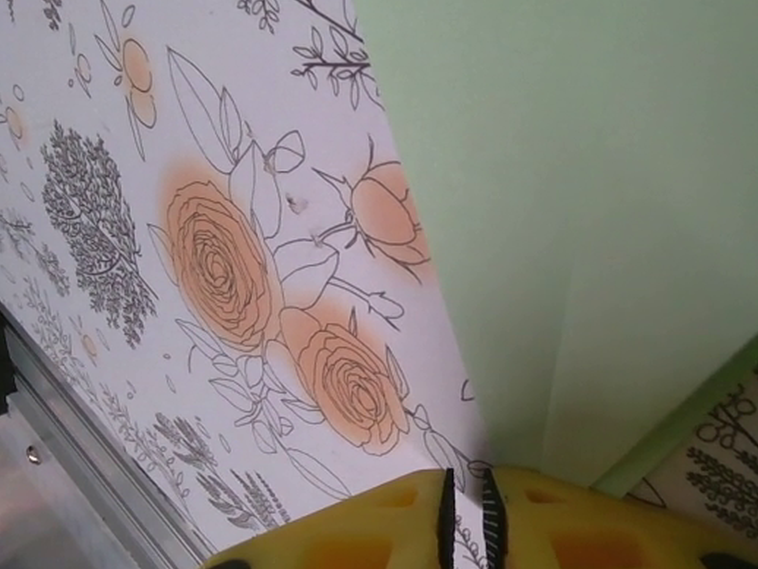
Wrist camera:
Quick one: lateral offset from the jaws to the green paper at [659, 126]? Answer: About 0.019m right, I think.
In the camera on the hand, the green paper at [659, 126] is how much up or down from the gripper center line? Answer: 0.061m up in the wrist view.
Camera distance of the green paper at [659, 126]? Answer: It's 0.060m away.
